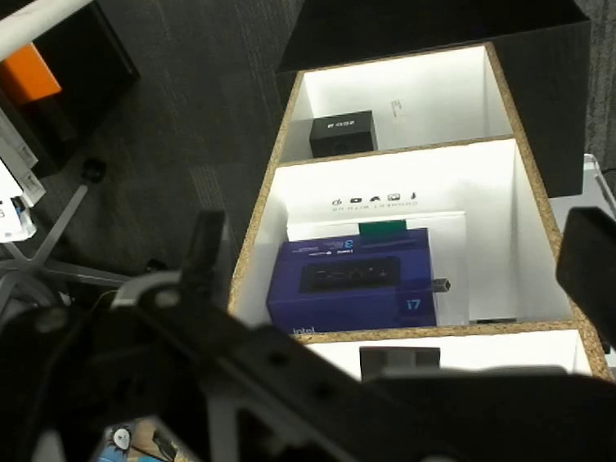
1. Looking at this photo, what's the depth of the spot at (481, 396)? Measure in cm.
9.3 cm.
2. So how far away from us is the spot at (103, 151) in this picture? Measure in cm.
169.3 cm.
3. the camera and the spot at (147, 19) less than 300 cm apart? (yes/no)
Yes.
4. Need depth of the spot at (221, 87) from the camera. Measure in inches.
60.4 in.
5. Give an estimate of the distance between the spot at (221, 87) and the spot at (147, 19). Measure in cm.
24.0 cm.
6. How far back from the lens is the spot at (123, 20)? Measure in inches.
57.9 in.
